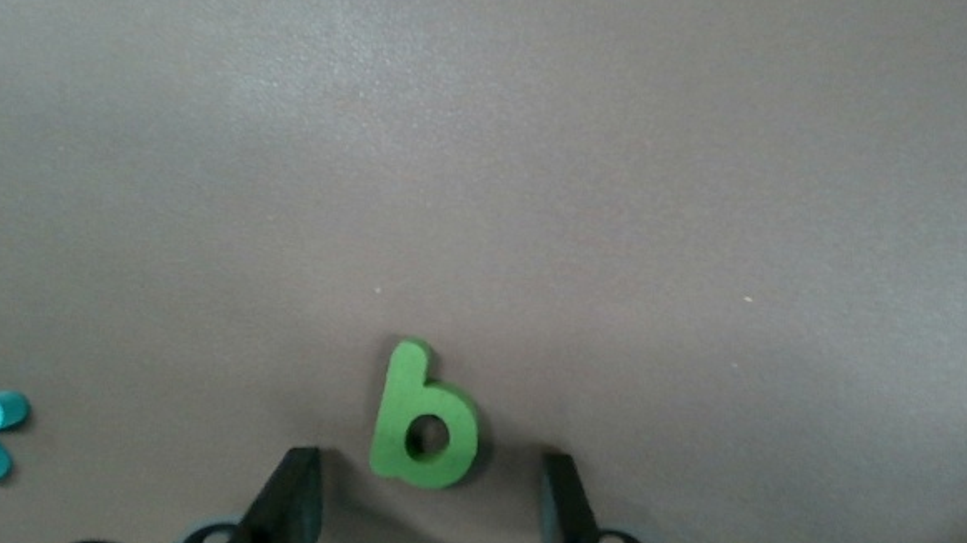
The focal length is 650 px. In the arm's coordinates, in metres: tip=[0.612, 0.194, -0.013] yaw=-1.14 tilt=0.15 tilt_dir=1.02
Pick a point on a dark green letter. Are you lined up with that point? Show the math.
Dark green letter: pixel (421, 423)
Where the gripper would land: (432, 485)
Gap right in the image ≈ -0.002 m
Gap up in the image ≈ 0.017 m
Image right, in the arm's axes = (cos(yaw), sin(yaw)) = (cos(-1.14), sin(-1.14)) = (0.418, -0.909)
Image up, in the arm's axes = (-sin(yaw), cos(yaw)) = (0.909, 0.418)
Move = gap right × image right + gap up × image up = -0.002 × (0.418, -0.909) + 0.017 × (0.909, 0.418) = (0.015, 0.009) m
New position = tip + move = (0.612, 0.194) + (0.015, 0.009) = (0.627, 0.203) m
Length of the move = √(0.015² + 0.009²) = 0.017 m
Lined up (within 0.02 m)? 0.017 < 0.02, so yes
